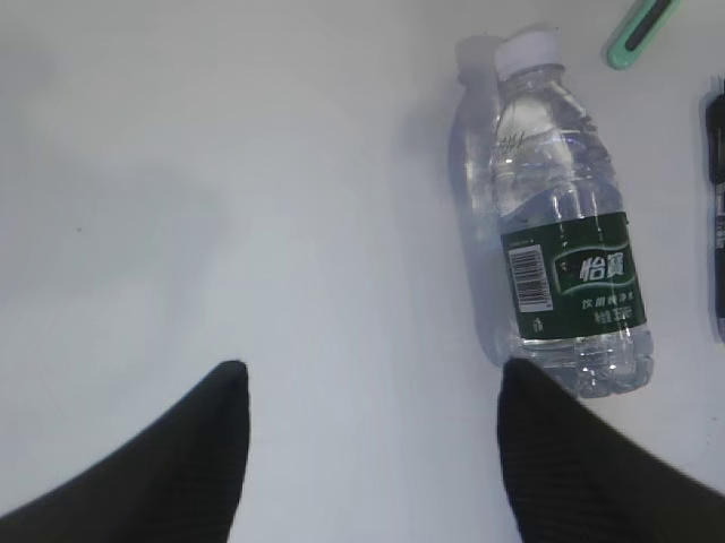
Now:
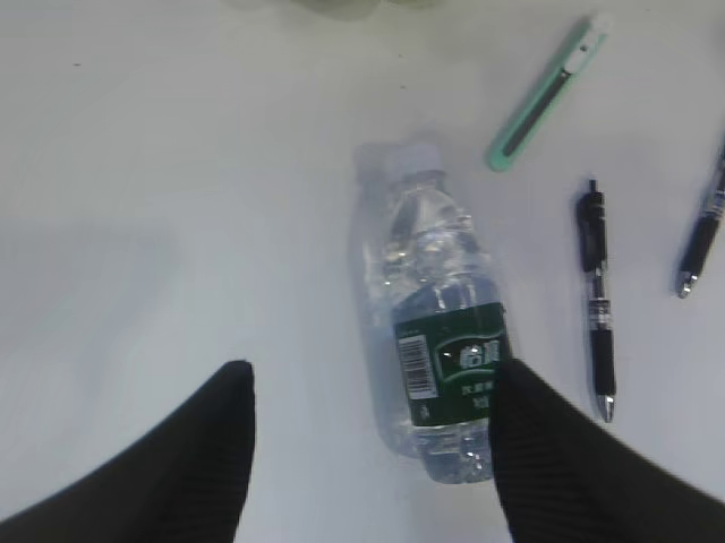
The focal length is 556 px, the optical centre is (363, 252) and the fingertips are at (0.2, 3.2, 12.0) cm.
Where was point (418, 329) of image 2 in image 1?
[533, 239]
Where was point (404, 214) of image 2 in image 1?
[515, 116]
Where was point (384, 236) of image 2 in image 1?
[491, 141]
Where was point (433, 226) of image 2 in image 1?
[549, 129]
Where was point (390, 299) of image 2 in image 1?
[497, 208]
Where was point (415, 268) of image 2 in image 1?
[526, 175]
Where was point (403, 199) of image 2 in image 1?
[514, 99]
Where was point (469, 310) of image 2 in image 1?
[591, 219]
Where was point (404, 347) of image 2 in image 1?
[516, 258]
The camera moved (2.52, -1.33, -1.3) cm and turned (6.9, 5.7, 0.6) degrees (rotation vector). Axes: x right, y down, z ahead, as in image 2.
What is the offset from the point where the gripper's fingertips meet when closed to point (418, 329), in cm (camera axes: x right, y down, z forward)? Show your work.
Match in image 1: (533, 239)
Lens distortion: small
Corrected for the turn = (533, 239) rotated by (-6.9, -5.7, -0.6) degrees = (475, 304)
Disparity in x = 475 − 418 = 57 px
Pixels from centre = 475 − 363 = 112 px
Depth = (focal length × move right − pixels from centre × move ahead) ÷ disparity = (556 × 2.52 − 112 × (-1.3)) ÷ 57 = (1401.12 − (-145.6)) ÷ 57 = 1546.72 ÷ 57 = 27.1 cm
Right of the camera = (x − centre x) × depth ÷ focal length = (418 − 363) × 27.1 ÷ 556 = 2.7 cm
Down from the camera = (y − centre y) × depth ÷ focal length = (329 − 252) × 27.1 ÷ 556 = 3.8 cm
From the fingertips = (right, down, depth) − fingertips = (2.7, 3.8, 27.1) − (0.2, 3.2, 12.0) = (2.5, 0.6, 15.1) cm
Between the fingers? no
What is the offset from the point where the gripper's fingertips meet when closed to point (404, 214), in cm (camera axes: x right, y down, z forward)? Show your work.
Match in image 1: (515, 116)
Lens distortion: small
Corrected for the turn = (515, 116) rotated by (-6.9, -5.7, -0.6) degrees = (453, 186)
Disparity in x = 453 − 404 = 49 px
Pixels from centre = 453 − 363 = 90 px
Depth = (focal length × move right − pixels from centre × move ahead) ÷ disparity = (556 × 2.52 − 90 × (-1.3)) ÷ 49 = (1401.12 − (-117)) ÷ 49 = 1518.12 ÷ 49 = 31.0 cm
Right of the camera = (x − centre x) × depth ÷ focal length = (404 − 363) × 31.0 ÷ 556 = 2.3 cm
Down from the camera = (y − centre y) × depth ÷ focal length = (214 − 252) × 31.0 ÷ 556 = -2.1 cm
From the fingertips = (right, down, depth) − fingertips = (2.3, -2.1, 31.0) − (0.2, 3.2, 12.0) = (2.1, -5.3, 19.0) cm
Between the fingers? no
